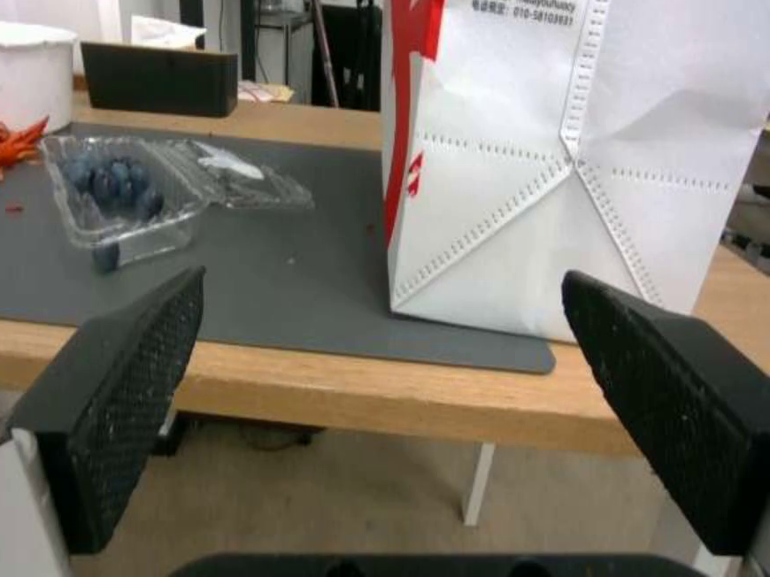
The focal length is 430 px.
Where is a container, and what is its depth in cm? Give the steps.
Pixel: (128, 237)
Edges: (59, 209), (187, 168)
Span in pixels = sqrt((187 - 59)^2 + (209 - 168)^2) = 134 px
Actual span ≈ 10.9 cm
Distance from the camera = focal length * actual span / span in pixels = 430 * 10.9 / 134 = 35.0 cm
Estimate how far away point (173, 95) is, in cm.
70.7
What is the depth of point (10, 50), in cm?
50.0
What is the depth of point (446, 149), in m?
0.255
